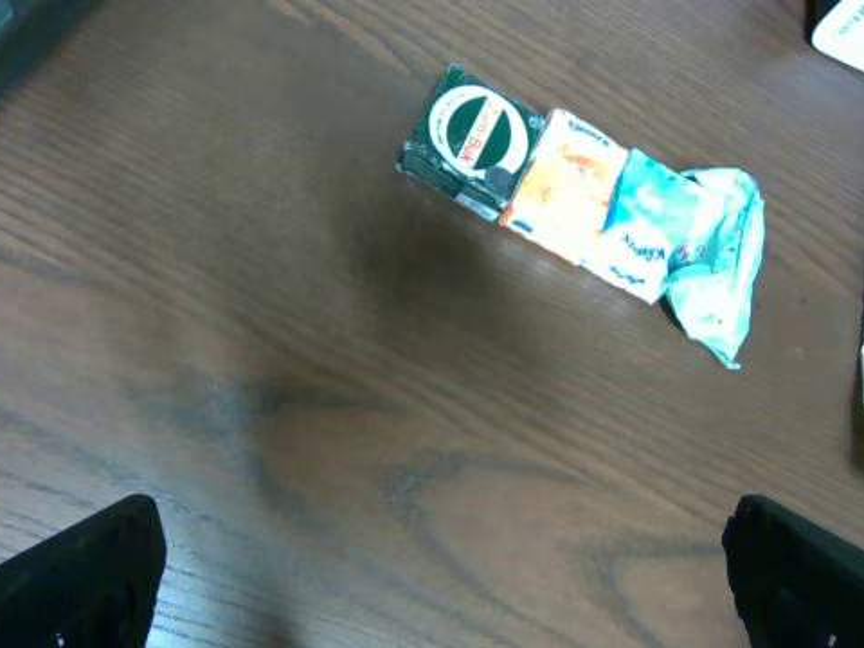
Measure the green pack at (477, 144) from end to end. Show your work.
True size: about 6.0 cm
Endpoints: (423, 114), (523, 170)
Apparent size = sqrt((523 - 423)^2 + (170 - 114)^2) = 115 px
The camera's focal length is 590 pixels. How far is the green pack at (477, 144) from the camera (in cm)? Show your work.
Distance from the camera = focal length * true size / apparent size = 590 * 6.0 / 115 = 30.8 cm
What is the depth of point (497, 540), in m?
0.28
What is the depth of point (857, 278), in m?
0.40
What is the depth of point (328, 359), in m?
0.28
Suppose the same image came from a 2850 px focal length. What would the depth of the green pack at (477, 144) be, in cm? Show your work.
Distance from the camera = focal length * true size / apparent size = 2850 * 6.0 / 115 = 148.7 cm
